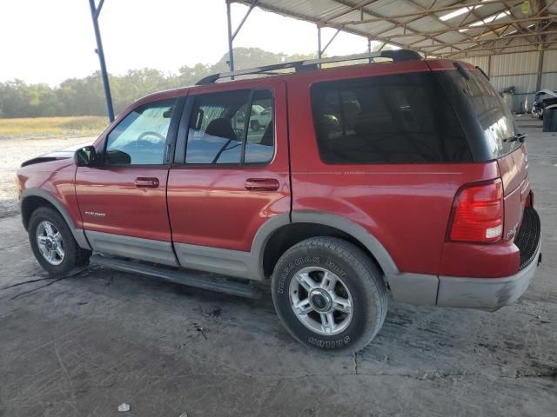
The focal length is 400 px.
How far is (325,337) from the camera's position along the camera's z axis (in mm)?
2725

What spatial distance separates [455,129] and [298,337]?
1712 millimetres

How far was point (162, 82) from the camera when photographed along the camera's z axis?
44969 mm

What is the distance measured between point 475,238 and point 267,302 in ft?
6.32

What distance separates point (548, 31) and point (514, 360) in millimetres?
29376

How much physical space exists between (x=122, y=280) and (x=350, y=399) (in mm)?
2820

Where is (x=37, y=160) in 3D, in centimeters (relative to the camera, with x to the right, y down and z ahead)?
(-256, -51, 424)

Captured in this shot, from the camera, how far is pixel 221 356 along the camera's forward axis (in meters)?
2.80

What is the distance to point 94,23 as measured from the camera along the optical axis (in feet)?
25.0

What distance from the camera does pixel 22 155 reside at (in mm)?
17531

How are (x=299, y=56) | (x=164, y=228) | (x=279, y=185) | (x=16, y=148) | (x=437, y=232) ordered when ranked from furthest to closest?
(x=299, y=56) → (x=16, y=148) → (x=164, y=228) → (x=279, y=185) → (x=437, y=232)

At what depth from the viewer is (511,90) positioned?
29.6 metres

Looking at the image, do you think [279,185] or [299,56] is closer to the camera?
[279,185]

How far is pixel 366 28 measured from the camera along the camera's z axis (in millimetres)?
17469

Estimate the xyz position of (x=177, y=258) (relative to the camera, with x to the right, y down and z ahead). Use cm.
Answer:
(-85, 42, 337)

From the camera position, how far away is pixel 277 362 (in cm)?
270

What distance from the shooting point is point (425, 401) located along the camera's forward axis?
227cm

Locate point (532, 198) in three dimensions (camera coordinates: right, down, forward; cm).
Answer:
(213, -8, 335)

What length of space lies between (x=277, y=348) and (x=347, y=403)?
71cm

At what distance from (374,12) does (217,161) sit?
14.9 metres

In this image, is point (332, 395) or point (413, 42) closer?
point (332, 395)

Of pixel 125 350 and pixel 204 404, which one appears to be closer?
pixel 204 404

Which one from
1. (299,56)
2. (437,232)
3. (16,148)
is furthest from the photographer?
(299,56)
